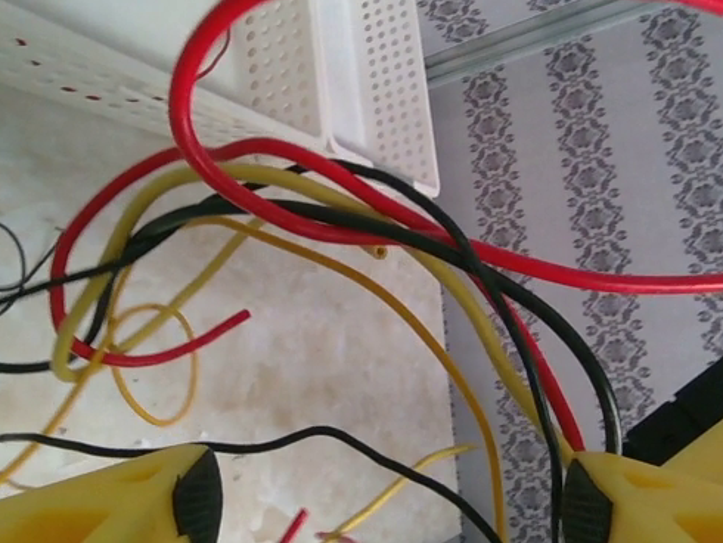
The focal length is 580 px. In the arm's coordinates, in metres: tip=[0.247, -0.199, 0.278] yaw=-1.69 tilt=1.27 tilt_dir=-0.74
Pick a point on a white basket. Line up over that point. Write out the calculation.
White basket: pixel (70, 5)
Spot straight below the gripper: left of the picture
Error right in the picture ≈ 0.043 m
Error up in the picture ≈ 0.286 m
Picture right, in the arm's axes = (cos(yaw), sin(yaw)) = (cos(-1.69), sin(-1.69)) = (-0.119, -0.993)
Picture up, in the arm's axes = (-sin(yaw), cos(yaw)) = (0.993, -0.119)
Move = error right · picture right + error up · picture up = 0.043 · (-0.119, -0.993) + 0.286 · (0.993, -0.119) = (0.279, -0.077) m
Goal = tip + move = (0.247, -0.199) + (0.279, -0.077) = (0.526, -0.276) m
Length of the move = √(0.279² + (-0.077)²) = 0.289 m
Lined up before the move (within 0.02 m)? 0.289 ≥ 0.02, so no
